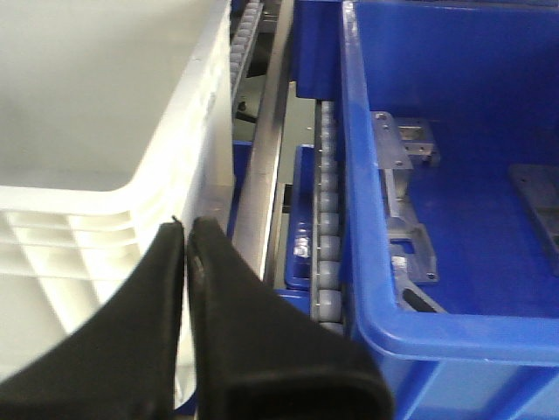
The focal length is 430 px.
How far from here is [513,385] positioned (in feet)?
0.782

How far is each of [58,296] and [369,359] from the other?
220 millimetres

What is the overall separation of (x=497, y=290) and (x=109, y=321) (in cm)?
39.9

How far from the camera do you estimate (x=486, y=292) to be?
1.289 feet

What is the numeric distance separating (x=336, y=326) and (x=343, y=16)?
31.3 cm

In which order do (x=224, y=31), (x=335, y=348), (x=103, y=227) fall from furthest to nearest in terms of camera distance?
(x=224, y=31) > (x=103, y=227) > (x=335, y=348)

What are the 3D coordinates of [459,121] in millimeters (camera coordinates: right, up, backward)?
(242, 98, -586)

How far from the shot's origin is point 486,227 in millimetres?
451

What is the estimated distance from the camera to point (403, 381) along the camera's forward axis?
0.239 metres

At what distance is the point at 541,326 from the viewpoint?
0.694 ft

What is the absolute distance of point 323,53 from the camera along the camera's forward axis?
0.582 m

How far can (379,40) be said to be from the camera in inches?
20.77

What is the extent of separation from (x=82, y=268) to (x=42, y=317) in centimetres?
6.1

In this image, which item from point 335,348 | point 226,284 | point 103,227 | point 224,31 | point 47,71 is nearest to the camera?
point 335,348

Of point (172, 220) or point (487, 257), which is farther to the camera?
point (487, 257)

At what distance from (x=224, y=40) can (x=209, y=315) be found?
0.296 meters

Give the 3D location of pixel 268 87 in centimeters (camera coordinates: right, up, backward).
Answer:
(-1.5, 14.9, -60.7)

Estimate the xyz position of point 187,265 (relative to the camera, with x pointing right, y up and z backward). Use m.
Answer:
(-0.023, -0.018, -0.110)

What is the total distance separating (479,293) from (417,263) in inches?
2.27

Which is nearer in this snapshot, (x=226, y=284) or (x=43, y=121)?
(x=226, y=284)

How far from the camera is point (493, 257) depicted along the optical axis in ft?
1.382

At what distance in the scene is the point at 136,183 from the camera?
20.2 centimetres

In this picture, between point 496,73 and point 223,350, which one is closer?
point 223,350
